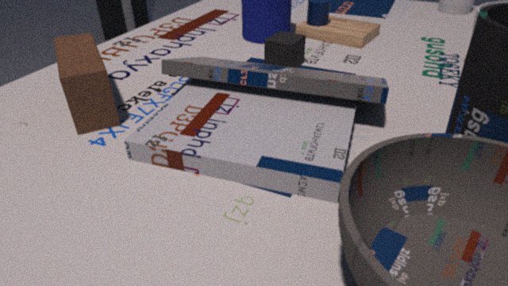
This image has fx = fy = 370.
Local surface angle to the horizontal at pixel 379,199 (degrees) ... 61
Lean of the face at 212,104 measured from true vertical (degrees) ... 90
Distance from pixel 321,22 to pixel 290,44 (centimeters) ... 11.5
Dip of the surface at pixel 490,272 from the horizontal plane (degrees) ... 0
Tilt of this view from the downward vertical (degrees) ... 56
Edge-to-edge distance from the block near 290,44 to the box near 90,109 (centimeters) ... 14.6
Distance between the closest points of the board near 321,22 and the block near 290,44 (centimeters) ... 7.1
